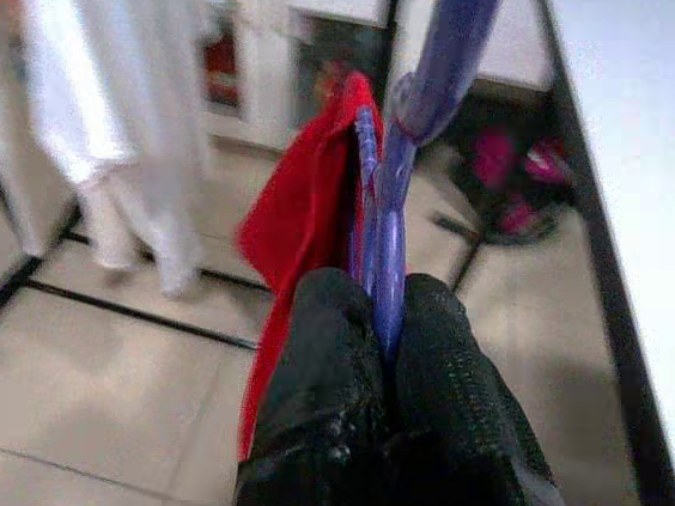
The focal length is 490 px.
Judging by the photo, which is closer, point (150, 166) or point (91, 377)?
point (150, 166)

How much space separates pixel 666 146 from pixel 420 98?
25.9 centimetres

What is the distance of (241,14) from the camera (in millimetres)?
1008

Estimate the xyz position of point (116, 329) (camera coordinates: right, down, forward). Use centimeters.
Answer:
(-42.0, 14.5, 91.8)

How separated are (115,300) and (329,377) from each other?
3.322ft

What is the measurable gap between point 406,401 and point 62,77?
53.5cm

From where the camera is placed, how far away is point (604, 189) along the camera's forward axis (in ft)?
0.76

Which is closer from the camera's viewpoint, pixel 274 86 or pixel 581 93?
pixel 581 93

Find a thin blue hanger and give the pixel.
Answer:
(400, 180)

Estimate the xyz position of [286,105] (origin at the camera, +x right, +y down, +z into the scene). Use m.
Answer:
(-0.126, -0.361, 1.183)

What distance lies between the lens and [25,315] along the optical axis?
3.043 ft

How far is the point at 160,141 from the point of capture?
59.7cm

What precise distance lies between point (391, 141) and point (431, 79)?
0.01 m

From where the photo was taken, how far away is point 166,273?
801 mm

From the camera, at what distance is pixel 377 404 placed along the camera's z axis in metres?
0.06

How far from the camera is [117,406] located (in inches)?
32.78

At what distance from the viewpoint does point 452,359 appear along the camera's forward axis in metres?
0.07

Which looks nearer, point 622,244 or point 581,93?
point 622,244
